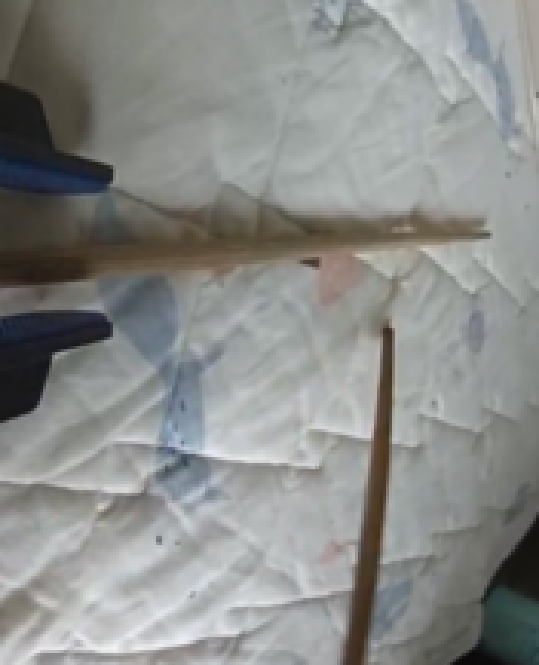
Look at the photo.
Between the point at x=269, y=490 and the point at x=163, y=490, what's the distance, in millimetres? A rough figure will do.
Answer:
Close to 47 millimeters.
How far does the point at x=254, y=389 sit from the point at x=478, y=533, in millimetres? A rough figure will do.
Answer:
It's about 285 millimeters.
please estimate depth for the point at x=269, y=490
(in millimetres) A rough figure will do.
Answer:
About 209 millimeters from the camera.
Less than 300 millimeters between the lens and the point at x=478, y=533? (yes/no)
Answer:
no
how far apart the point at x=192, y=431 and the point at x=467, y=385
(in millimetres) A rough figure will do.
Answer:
It comes to 183 millimeters.
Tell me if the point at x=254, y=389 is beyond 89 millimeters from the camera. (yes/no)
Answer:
yes
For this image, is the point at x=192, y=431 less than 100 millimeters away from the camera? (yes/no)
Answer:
no
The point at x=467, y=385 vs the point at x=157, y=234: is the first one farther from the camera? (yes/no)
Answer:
yes
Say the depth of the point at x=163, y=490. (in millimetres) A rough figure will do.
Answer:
173 millimeters or so.
